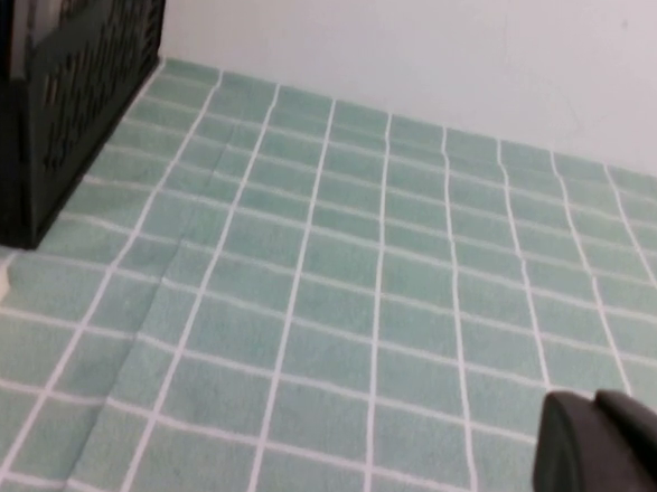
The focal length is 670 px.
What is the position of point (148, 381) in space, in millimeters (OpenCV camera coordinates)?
(-78, 59, 292)

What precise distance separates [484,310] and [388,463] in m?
0.130

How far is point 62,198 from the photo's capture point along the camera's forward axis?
363mm

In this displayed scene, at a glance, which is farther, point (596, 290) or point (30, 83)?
point (596, 290)

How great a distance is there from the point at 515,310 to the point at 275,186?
16.7 centimetres

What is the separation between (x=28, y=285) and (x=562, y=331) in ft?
0.942

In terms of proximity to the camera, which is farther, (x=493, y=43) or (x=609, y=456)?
(x=493, y=43)

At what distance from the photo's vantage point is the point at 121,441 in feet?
0.876

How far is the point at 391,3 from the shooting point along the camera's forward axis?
50.8 centimetres

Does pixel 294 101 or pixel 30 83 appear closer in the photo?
pixel 30 83

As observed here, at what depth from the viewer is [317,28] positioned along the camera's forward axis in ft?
1.711

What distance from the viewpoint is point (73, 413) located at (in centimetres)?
27.1

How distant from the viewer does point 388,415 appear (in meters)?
0.313

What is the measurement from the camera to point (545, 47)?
0.523 meters

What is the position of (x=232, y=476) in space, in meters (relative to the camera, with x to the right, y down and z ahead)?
(-0.038, 0.092, 0.268)

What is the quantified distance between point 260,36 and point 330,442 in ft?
1.133

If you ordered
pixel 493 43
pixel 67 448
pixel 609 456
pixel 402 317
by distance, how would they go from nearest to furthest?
1. pixel 609 456
2. pixel 67 448
3. pixel 402 317
4. pixel 493 43

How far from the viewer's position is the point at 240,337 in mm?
326

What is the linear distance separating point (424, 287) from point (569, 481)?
0.997 ft

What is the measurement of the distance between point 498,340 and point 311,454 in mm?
138

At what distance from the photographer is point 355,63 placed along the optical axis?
0.537 m

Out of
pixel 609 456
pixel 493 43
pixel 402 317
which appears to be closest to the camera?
pixel 609 456

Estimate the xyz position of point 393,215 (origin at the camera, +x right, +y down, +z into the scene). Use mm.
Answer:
(43, -20, 444)
